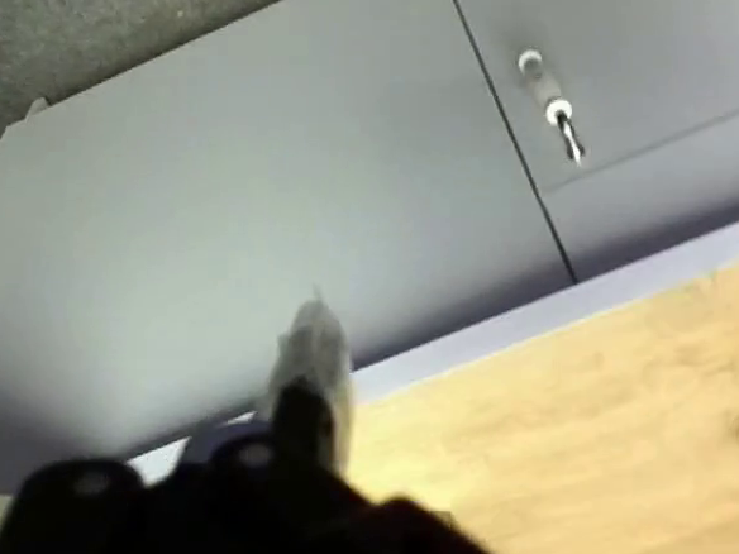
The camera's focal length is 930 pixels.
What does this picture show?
It shows a tilted view of plain grey panels with a small fitting at the upper right, a light wood-look surface at the lower right, and a dark, blurry gripper in the foreground.
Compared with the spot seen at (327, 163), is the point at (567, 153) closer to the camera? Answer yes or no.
Yes
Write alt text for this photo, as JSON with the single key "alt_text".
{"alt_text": "Tilted close view of smooth grey panels beside a light wood-look surface, with a blurry dark gripper at the bottom."}
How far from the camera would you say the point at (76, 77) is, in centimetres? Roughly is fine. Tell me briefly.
Somewhere near 131 centimeters.
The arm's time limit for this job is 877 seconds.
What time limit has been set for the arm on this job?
The time limit is 877 seconds.
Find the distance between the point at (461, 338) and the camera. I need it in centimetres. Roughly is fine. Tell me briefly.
I'd estimate 51 centimeters.
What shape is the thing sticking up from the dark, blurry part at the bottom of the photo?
It is long and narrow, tapering to a point at the top.
